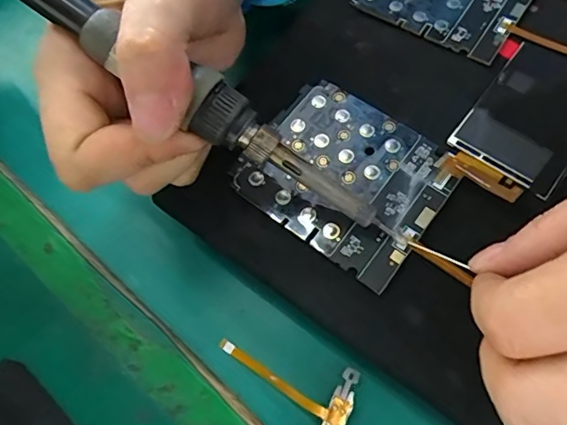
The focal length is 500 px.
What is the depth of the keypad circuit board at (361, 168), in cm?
19.7
